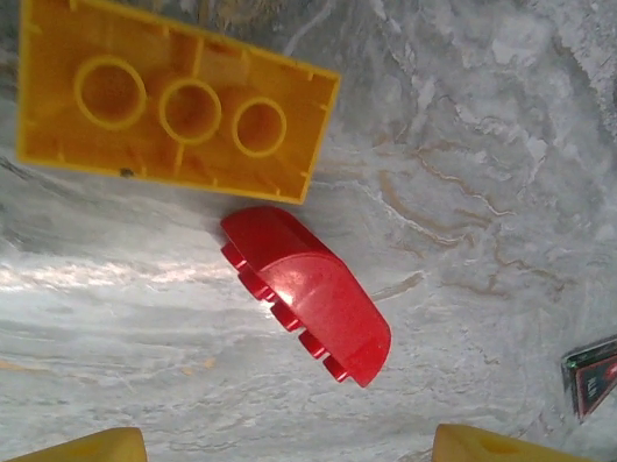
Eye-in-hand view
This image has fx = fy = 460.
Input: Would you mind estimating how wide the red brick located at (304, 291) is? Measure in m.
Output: I'd say 0.025 m.
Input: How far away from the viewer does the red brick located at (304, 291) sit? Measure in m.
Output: Close to 0.121 m.
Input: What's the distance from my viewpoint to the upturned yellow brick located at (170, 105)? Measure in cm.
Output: Somewhere near 9.8 cm.
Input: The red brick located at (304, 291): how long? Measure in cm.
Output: It comes to about 6.7 cm.
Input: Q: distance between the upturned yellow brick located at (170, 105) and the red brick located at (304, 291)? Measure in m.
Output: I get 0.056 m.
